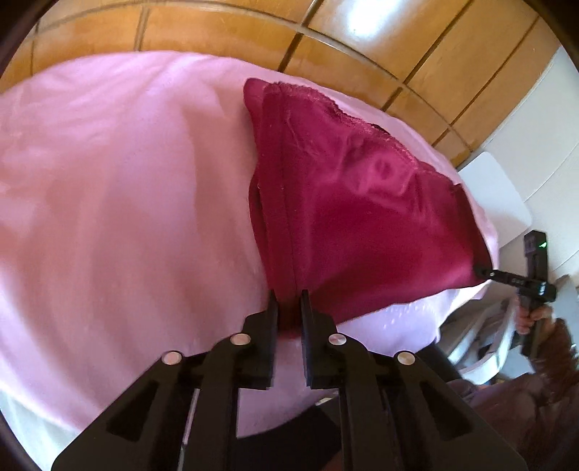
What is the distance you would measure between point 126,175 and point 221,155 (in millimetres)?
91

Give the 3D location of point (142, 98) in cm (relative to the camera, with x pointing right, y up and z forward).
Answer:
(-18.6, 18.2, 19.1)

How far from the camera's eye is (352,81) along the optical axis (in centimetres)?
53.7

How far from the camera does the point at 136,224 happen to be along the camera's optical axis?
0.432 feet

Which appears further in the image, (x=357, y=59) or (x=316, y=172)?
(x=357, y=59)

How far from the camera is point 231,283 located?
0.14m

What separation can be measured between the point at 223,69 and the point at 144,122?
0.21 metres

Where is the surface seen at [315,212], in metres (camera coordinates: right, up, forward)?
(0.020, 0.024, 0.173)

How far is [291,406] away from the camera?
4.58 inches

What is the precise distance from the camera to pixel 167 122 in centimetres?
18.9

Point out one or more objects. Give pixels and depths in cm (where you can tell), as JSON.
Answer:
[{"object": "orange tiled floor", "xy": [362, 36]}, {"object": "pink quilted bed cover", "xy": [127, 199], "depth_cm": 13.6}, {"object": "dark red garment", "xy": [344, 217], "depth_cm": 18.5}]

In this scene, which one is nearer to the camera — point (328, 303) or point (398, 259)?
point (328, 303)

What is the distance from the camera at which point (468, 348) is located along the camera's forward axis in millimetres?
619

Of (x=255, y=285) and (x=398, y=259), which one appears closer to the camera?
(x=255, y=285)

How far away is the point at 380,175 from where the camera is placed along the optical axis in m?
0.22

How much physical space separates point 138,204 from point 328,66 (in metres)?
0.62

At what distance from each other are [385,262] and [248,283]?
0.376ft

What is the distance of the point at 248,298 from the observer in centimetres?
14.3
